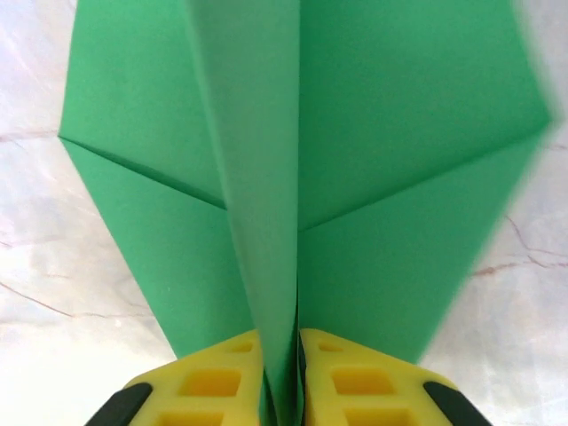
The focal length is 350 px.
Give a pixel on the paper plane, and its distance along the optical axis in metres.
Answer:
(390,151), 0.078 metres

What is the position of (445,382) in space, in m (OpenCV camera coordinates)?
(0.030, 0.030, 0.062)

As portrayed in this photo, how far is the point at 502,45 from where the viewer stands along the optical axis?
0.228ft

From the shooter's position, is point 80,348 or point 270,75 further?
point 80,348

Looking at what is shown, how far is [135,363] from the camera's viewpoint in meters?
0.101

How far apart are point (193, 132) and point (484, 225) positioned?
7.0cm

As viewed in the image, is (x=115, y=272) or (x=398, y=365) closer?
(x=398, y=365)

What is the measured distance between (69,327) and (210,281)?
0.047m

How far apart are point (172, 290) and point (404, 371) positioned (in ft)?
0.193

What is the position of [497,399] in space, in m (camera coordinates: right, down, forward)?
(0.059, 0.050, 0.093)

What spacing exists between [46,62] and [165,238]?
0.164 ft

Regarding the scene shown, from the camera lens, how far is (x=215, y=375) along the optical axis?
0.069 meters

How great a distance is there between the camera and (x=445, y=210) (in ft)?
0.259

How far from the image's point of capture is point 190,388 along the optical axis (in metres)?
0.068

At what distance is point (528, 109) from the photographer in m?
0.073

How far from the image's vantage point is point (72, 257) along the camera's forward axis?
0.094 metres

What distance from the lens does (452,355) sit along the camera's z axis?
0.091 m
